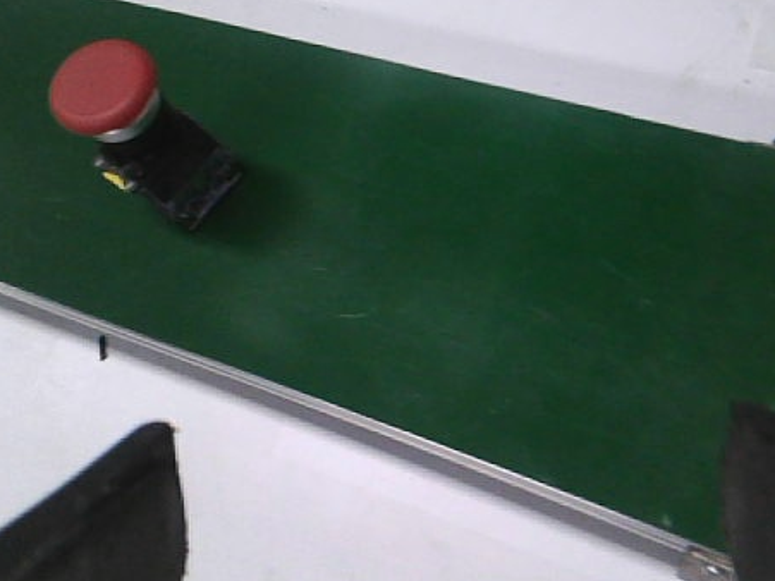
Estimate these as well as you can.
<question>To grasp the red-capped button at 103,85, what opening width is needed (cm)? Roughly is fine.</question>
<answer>4 centimeters.</answer>
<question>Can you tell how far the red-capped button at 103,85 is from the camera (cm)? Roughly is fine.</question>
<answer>29 centimeters.</answer>
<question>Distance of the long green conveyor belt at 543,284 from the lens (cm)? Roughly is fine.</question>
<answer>31 centimeters.</answer>
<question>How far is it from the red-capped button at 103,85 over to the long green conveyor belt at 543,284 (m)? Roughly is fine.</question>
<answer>0.17 meters.</answer>
